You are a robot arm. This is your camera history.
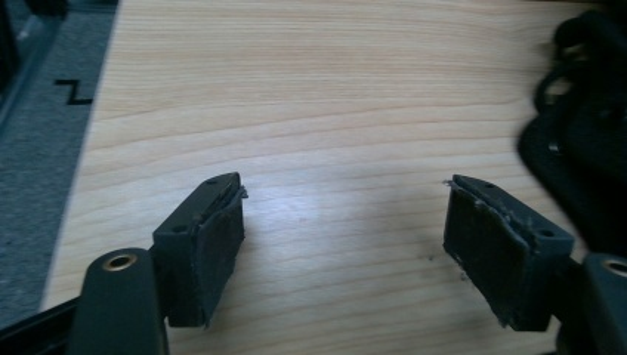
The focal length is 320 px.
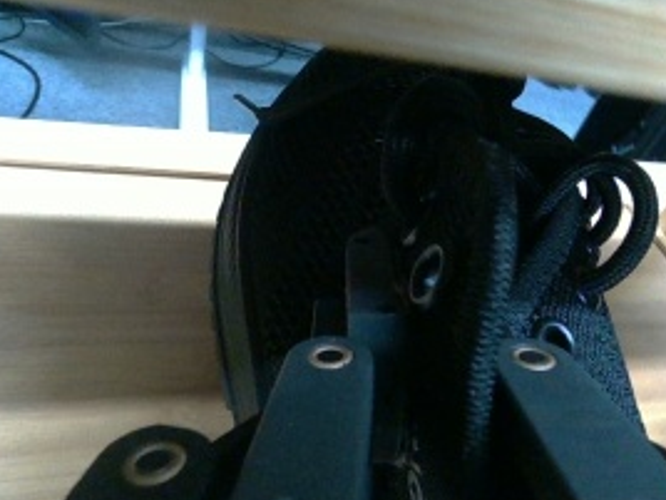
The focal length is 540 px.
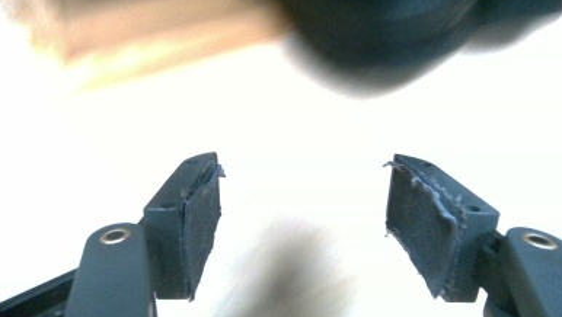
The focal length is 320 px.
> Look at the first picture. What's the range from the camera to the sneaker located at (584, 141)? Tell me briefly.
Somewhere near 125 millimeters.
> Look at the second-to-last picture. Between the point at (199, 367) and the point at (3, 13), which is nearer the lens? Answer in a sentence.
The point at (199, 367) is closest.
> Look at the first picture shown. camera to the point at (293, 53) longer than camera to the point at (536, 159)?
yes
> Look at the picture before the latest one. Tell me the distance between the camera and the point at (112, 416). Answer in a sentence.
The depth is 190 millimeters.
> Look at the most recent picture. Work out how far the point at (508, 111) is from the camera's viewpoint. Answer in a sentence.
It's roughly 181 millimeters from the lens.
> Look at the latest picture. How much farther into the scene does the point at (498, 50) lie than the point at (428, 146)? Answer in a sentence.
It's 41 millimeters deeper.
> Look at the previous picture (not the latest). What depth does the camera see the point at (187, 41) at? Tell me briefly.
Depth: 1768 millimeters.
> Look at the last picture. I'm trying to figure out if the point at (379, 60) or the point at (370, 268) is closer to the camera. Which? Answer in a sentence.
The point at (370, 268) sits closer.
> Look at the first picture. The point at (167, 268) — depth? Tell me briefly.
About 64 millimeters from the camera.
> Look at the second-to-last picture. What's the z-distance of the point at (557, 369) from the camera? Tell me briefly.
About 71 millimeters from the camera.
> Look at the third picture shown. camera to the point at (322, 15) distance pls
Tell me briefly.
Looks like 174 millimeters.
